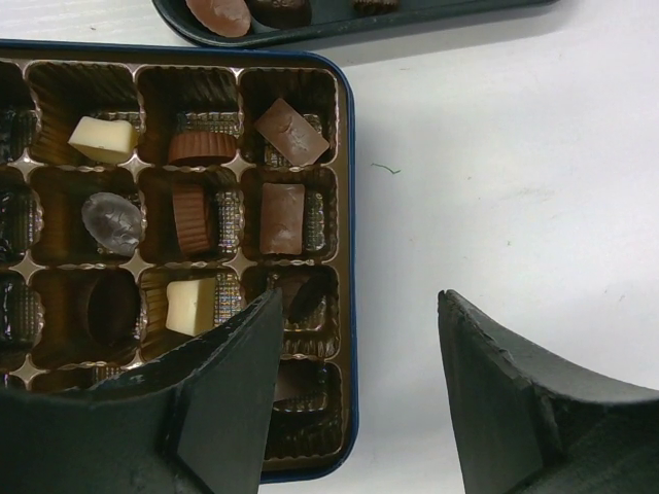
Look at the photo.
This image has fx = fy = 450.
I want to know how far pixel x=651, y=219 is from the camera. I need it in cm. A rough figure will do. Number only.
Answer: 26
Tell which is farther away: pixel x=476, y=372 or pixel x=638, y=53.
Answer: pixel x=638, y=53
I'd like to know the distance between pixel x=305, y=389 and pixel x=651, y=219. I need it in cm. A rough figure will do. Number only.
Answer: 23
Pixel x=476, y=372 is how far from pixel x=14, y=26 in cm? A rough figure will do. Number only.
Answer: 28
Find the depth of pixel x=615, y=95. I need it in cm. A rough figure will do. Number only.
Answer: 26
Please tell me the depth of pixel x=14, y=26 as seen from the camera. I need it in cm. A rough figure will do. Number only.
Answer: 24
